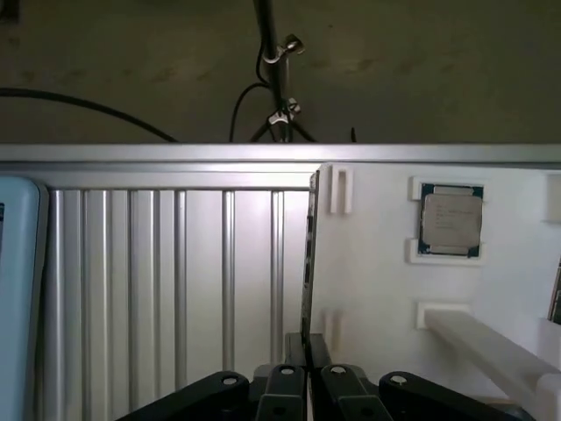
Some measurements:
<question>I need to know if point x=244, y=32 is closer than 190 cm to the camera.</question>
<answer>Yes.</answer>
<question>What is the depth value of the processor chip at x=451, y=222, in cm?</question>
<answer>~25.1 cm.</answer>
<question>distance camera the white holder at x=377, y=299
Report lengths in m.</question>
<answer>~0.266 m.</answer>
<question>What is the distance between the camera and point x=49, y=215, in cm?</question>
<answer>~28.4 cm.</answer>
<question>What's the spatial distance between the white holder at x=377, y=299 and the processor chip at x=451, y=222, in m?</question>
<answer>~0.080 m.</answer>
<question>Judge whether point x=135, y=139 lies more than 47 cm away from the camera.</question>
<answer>Yes.</answer>
